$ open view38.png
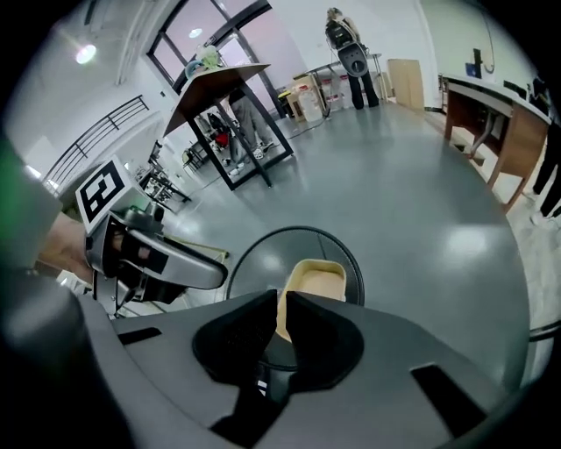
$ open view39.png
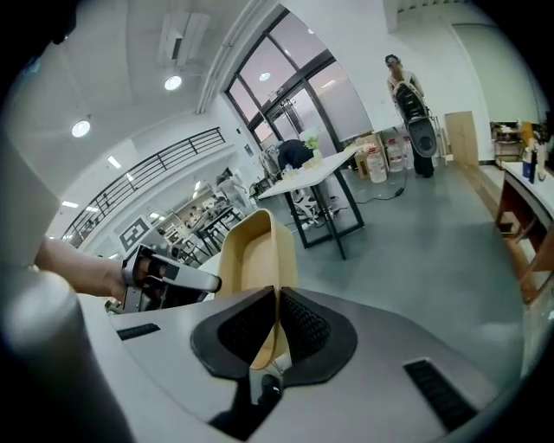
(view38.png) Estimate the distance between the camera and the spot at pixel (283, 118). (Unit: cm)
248.1
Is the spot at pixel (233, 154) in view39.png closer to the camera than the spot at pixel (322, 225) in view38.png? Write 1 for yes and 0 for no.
0
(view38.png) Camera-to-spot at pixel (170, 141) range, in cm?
304.3
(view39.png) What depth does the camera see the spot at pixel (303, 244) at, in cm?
127.9
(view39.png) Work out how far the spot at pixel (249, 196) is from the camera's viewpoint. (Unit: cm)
439.0
